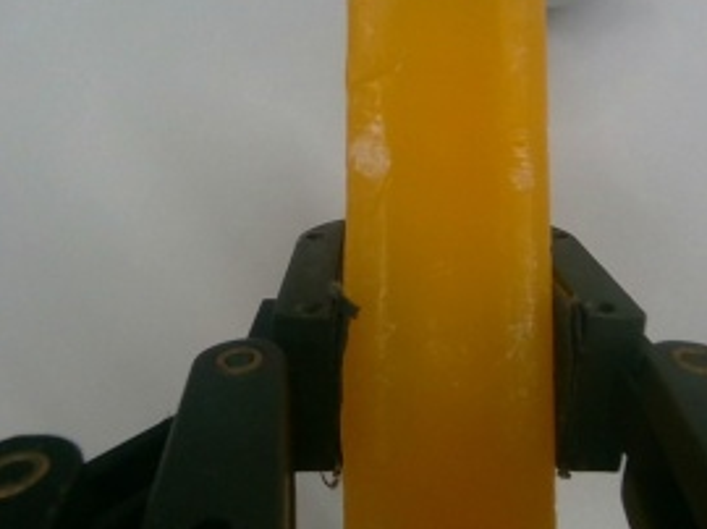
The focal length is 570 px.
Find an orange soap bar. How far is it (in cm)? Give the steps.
Position in the image: (449, 370)
Edges: (346, 254), (548, 254)
Span in pixels = 548 - 346 = 202 px
Physical span ≈ 2.9 cm
Distance from the camera = focal length × physical span / span in pixels = 570 × 2.9 / 202 = 8.2 cm
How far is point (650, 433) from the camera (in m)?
0.067
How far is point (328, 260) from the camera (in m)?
0.092
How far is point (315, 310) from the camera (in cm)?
7.7
